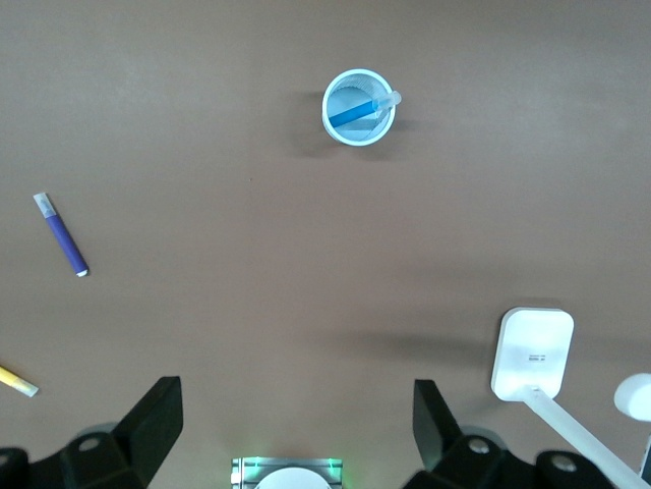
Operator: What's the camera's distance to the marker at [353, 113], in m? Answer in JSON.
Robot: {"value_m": 0.544}
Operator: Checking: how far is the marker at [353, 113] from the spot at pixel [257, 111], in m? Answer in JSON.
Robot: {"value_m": 0.137}
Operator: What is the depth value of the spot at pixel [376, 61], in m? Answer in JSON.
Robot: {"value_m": 0.555}
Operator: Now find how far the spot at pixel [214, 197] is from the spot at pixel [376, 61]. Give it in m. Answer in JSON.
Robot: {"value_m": 0.305}
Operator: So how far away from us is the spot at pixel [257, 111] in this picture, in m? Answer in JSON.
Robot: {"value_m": 0.561}
